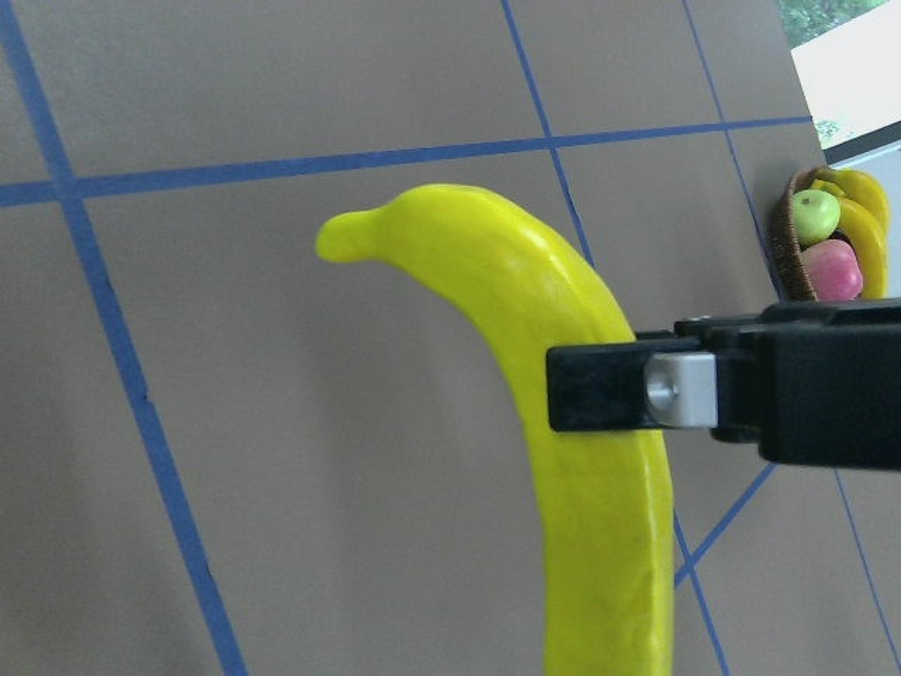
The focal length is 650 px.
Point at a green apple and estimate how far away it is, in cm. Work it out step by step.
Pixel: (814, 207)
Edge pixels: (815, 190), (815, 242)
Size in pixels = 242 - 190 = 52 px
Actual size ≈ 6.8 cm
Depth = focal length · actual size / size in pixels = 650 · 6.8 / 52 = 85.0 cm
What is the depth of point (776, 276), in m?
0.860
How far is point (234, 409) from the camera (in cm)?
33.3
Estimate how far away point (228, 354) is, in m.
0.336
